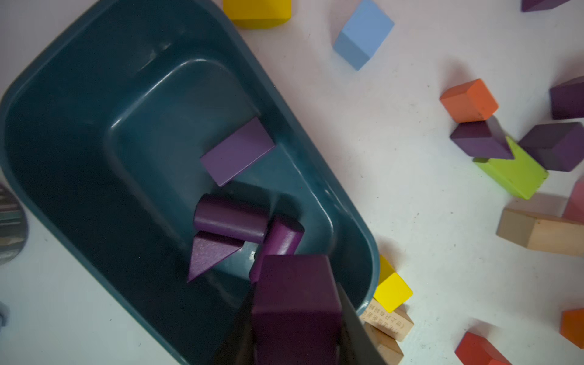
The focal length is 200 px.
Query: Ranking the spot at pixel (x=193, y=327) and the purple cube at (x=297, y=315) by distance from the camera, which comes out farther? Reply in plain English.
Result: The spot at pixel (x=193, y=327) sits farther back.
Query: Could you check which is nearer to the camera, the storage bin at (x=79, y=126) or the spot at pixel (x=181, y=256)? Reply in plain English.
Result: Going with the storage bin at (x=79, y=126).
Query: Measure the straight-line distance from the storage bin at (x=79, y=126) to the spot at pixel (x=92, y=37). Give it in cm. Reply in plain English.
Result: Roughly 6.8 cm in a straight line.
Query: From the camera's viewpoint, is the spot at pixel (x=183, y=82) closer in than the spot at pixel (x=463, y=333)?
Result: Yep
Query: Compare the depth of the spot at pixel (x=433, y=300) and the spot at pixel (x=181, y=41); which is closer to the camera? Reply in plain English.
Result: The spot at pixel (x=181, y=41) is closest.
Query: What distance separates the spot at pixel (x=92, y=37) from the camera, in cm? Reply in plain English.
Result: Looks like 11.9 cm.
Query: Tell me the distance between the purple cube at (x=297, y=315) and the spot at pixel (x=463, y=333). Give it in cm. Reply in plain English.
Result: My estimate is 28.5 cm.
